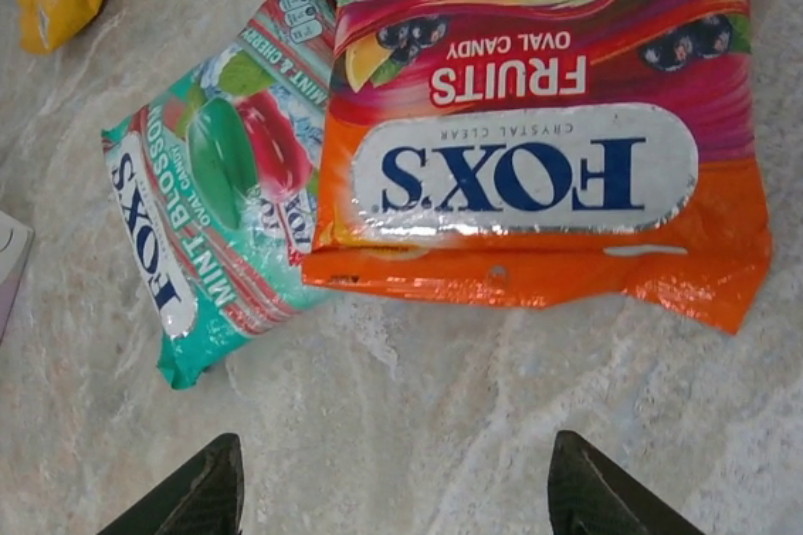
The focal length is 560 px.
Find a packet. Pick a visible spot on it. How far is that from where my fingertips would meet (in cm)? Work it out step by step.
Where the fingertips would meet: at (397, 462), depth ≈ 9.5 cm
Packet: at (542, 141), depth ≈ 15.5 cm
Forward = object depth - fingertip depth = 15.5 - 9.5 = 6.0 cm
Right of the fingertips ≈ 4.2 cm
Down from the fingertips ≈ -6.8 cm
Straight-line distance = √(forward² + right² + down²) = √(6.0² + 4.2² + (-6.8)²) = 10.0 cm
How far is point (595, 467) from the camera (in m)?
0.077
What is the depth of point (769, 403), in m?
0.148
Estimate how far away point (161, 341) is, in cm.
26.0
